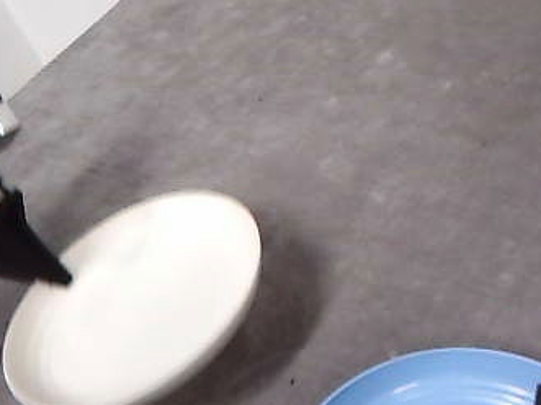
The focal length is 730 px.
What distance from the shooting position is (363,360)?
47.0cm

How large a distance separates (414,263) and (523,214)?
0.271 feet

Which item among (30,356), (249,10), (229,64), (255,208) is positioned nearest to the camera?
(30,356)

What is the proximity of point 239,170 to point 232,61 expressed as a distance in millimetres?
178

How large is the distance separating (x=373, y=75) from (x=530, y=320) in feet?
0.99

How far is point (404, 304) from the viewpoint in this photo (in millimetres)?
491

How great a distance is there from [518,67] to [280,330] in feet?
1.01

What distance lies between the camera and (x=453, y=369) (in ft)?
1.40

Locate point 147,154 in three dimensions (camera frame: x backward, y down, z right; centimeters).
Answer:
(-70.9, -4.6, -11.8)

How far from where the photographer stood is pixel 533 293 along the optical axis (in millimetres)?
467

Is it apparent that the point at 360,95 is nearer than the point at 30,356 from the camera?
No

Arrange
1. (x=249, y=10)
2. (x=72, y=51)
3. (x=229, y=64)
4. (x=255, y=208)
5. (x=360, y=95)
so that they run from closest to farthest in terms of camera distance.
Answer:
(x=255, y=208) < (x=360, y=95) < (x=229, y=64) < (x=249, y=10) < (x=72, y=51)

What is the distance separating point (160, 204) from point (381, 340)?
0.20m

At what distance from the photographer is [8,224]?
52.3 centimetres

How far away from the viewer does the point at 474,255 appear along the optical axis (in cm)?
50.2

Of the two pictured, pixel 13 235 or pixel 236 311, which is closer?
pixel 236 311

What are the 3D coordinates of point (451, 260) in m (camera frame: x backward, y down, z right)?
(-0.505, 0.040, 0.124)

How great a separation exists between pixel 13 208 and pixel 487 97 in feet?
1.26

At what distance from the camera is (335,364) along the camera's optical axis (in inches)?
18.62

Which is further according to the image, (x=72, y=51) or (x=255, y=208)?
(x=72, y=51)

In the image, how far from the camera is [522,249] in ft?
1.62

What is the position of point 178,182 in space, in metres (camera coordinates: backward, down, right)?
(-0.662, -0.018, -0.082)

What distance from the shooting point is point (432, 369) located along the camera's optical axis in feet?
1.41
